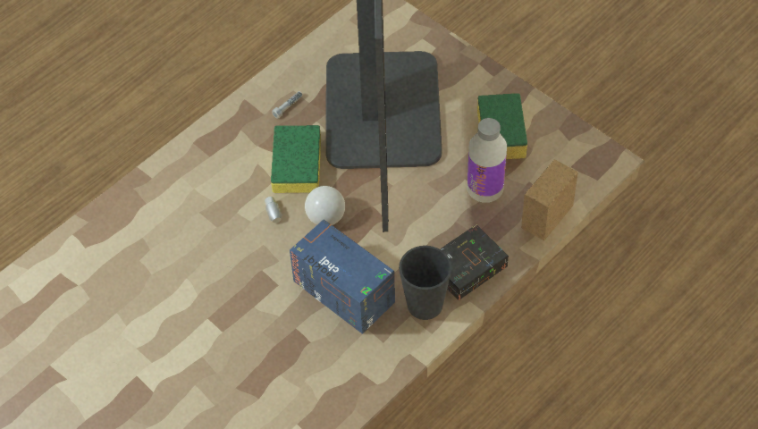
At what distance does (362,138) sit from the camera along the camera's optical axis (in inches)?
83.15

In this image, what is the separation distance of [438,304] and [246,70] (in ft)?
4.039

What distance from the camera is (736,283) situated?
267.3 centimetres

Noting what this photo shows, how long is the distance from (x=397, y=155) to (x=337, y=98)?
0.142 meters

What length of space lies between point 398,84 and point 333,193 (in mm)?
256

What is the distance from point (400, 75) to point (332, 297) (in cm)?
42.6

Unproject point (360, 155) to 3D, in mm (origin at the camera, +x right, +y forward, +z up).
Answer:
(-27, 2093, 85)

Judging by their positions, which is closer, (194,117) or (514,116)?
(514,116)

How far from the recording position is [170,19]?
10.173 feet

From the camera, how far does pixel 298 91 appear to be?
218.1cm

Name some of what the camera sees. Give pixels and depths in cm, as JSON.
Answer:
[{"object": "cup", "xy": [425, 274], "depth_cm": 193.8}, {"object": "box", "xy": [342, 275], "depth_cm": 188.9}]

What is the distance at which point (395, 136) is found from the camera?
6.931ft

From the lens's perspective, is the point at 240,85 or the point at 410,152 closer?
the point at 410,152

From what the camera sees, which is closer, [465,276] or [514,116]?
[465,276]

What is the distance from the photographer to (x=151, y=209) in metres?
2.058

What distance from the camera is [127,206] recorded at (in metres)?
2.061

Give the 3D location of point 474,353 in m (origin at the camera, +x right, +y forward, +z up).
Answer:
(0.172, 2.600, -0.251)

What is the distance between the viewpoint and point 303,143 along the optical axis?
82.05 inches
